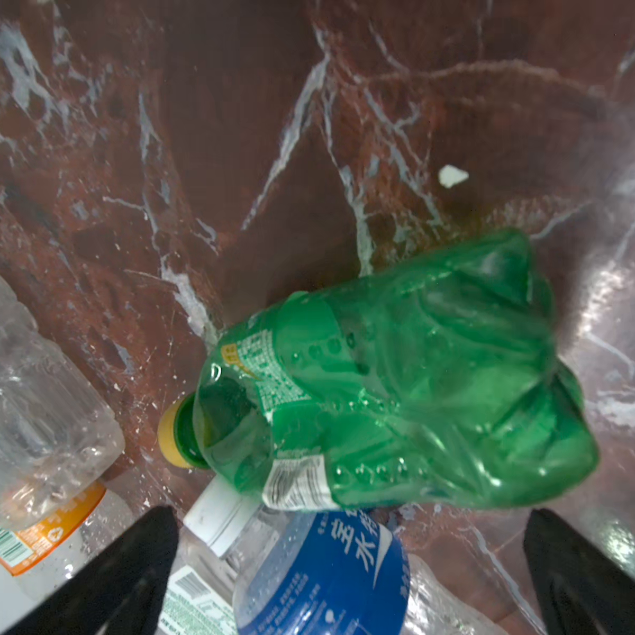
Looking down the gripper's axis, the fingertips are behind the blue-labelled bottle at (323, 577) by 17mm.
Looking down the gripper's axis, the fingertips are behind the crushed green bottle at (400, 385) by 9mm.
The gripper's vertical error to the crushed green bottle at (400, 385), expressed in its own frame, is 35mm up.
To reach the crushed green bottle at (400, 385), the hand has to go right.
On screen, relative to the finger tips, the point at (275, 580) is lower.
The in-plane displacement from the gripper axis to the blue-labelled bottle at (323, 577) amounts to 7mm left and 52mm down.
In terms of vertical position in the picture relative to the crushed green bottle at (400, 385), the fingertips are further down.
